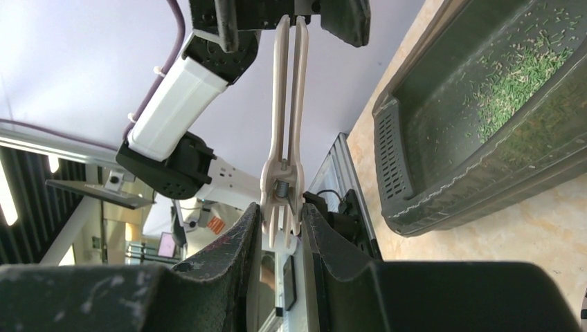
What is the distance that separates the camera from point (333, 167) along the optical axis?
32.79 inches

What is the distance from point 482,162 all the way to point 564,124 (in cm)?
6.4

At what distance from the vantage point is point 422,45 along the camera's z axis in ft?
1.405

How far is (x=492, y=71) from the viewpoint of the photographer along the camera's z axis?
39.2 centimetres

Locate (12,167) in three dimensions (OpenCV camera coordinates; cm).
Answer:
(-264.8, -0.9, 277.9)

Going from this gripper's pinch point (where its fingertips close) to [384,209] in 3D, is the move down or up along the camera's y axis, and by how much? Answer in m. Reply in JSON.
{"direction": "down", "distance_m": 0.036}

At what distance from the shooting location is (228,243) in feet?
0.303

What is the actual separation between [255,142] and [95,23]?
0.455 m

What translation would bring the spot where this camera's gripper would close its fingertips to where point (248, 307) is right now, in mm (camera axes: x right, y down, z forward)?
(-10, 22, -59)

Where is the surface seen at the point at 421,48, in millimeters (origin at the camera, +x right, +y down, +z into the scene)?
(186, -174, 431)

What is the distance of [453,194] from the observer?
301 mm

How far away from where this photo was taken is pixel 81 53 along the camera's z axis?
661 millimetres

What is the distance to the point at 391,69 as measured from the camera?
672 mm

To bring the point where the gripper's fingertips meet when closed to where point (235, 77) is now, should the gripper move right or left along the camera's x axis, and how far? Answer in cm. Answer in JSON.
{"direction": "left", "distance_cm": 5.6}

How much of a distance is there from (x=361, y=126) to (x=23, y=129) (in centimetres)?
88.2

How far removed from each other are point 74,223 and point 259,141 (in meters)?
4.150

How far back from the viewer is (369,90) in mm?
775

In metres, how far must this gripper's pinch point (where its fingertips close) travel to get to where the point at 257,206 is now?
0.018

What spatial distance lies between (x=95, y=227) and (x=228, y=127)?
417.5cm

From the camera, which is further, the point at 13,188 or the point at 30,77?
the point at 13,188

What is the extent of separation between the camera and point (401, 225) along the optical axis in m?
0.380

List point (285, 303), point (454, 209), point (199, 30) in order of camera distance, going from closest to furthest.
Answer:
point (199, 30)
point (454, 209)
point (285, 303)

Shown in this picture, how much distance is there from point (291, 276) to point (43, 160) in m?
3.530

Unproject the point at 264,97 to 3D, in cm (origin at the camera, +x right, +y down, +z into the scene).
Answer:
(-7.6, -18.1, 77.2)

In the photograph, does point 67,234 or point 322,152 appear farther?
point 67,234

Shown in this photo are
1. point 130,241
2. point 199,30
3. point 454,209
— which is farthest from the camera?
point 130,241

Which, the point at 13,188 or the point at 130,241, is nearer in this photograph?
the point at 13,188
